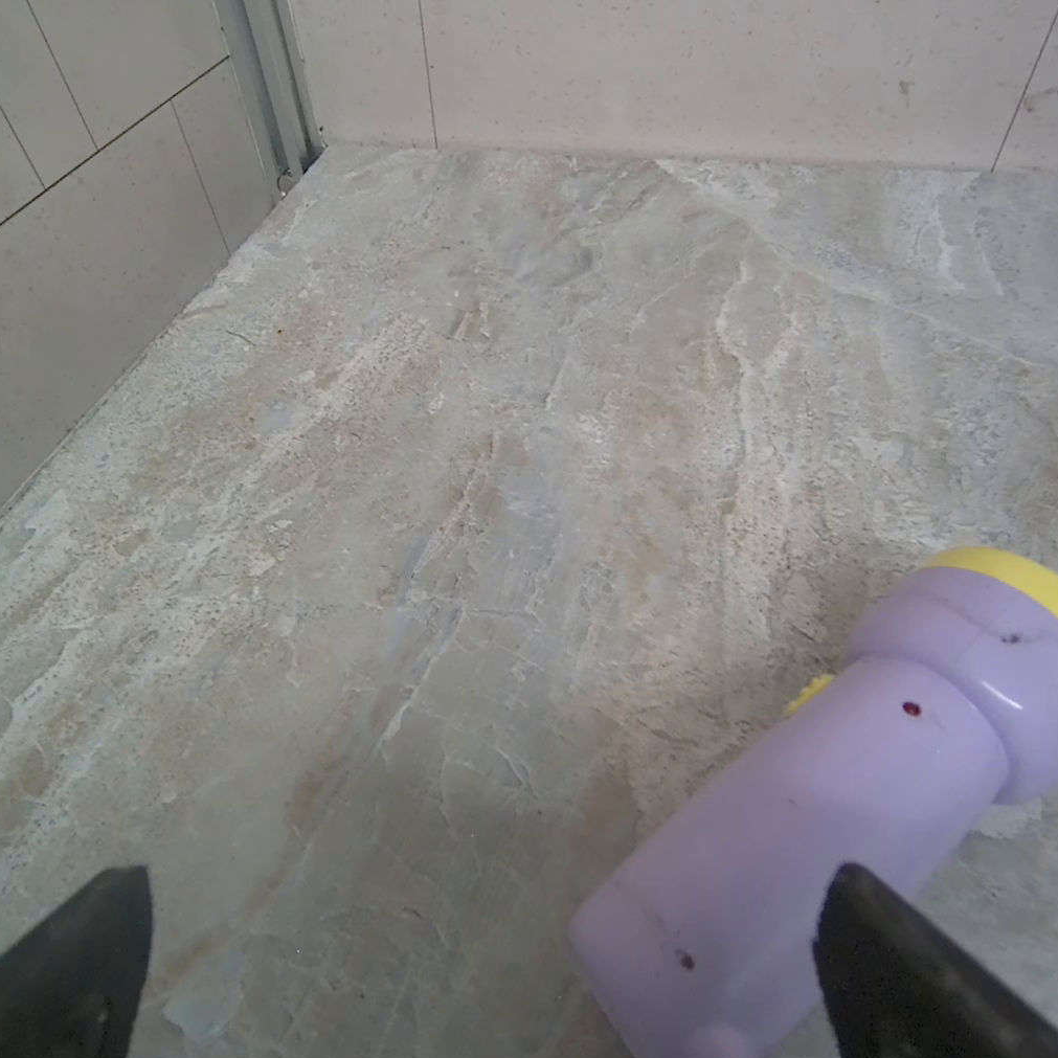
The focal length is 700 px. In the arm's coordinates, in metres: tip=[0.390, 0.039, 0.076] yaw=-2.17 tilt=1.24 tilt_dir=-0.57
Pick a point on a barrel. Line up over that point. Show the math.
Barrel: pixel (847, 812)
Spot straight below the gripper: (514, 1000)
Offset right in the picture ≈ 0.063 m
Offset up in the picture ≈ 0.019 m
Picture right, in the arm's axes = (cos(yaw), sin(yaw)) = (cos(-2.17), sin(-2.17)) = (-0.564, -0.826)
Picture up, in the arm's axes = (-sin(yaw), cos(yaw)) = (0.826, -0.564)
Move = offset right × picture right + offset up × picture up = 0.063 × (-0.564, -0.826) + 0.019 × (0.826, -0.564) = (-0.020, -0.063) m
New position = tip + move = (0.390, 0.039) + (-0.020, -0.063) = (0.370, -0.024) m
Length of the move = √((-0.020)² + (-0.063)²) = 0.066 m
Lined up already (within 0.02 m)? 0.066 ≥ 0.02, so no
